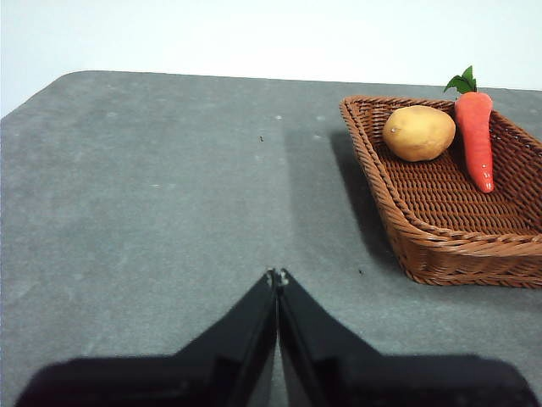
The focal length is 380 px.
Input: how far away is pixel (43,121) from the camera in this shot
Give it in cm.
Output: 48.8 cm
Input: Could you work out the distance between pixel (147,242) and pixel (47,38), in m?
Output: 0.547 m
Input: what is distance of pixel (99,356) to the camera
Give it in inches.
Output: 8.9 in
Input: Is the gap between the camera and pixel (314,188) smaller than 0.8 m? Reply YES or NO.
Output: YES
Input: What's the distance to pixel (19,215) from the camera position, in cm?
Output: 32.8 cm
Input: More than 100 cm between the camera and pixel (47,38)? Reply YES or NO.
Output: NO
